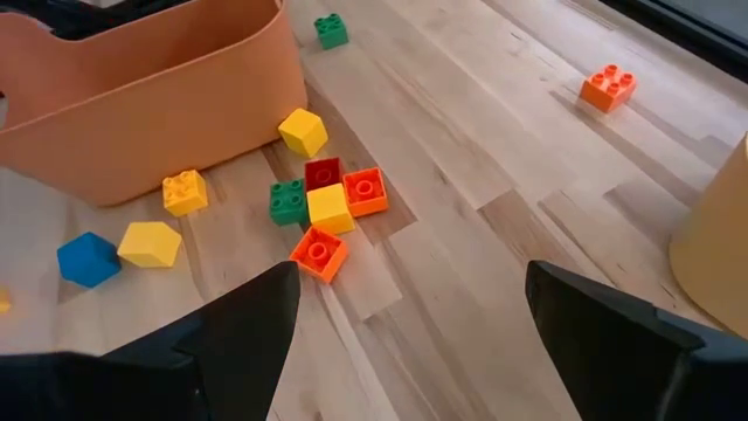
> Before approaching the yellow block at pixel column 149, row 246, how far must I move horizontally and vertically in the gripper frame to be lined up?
19.8 centimetres left; 7.7 centimetres down
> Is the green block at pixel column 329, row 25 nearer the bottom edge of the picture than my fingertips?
no
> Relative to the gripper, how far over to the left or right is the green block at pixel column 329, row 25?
7.2 centimetres left
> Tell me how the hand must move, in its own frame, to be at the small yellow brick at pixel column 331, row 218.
5.0 centimetres left; 5.3 centimetres down; 17.8 centimetres forward
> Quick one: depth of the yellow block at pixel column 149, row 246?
~30.2 centimetres
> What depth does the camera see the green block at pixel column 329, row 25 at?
~43.6 centimetres
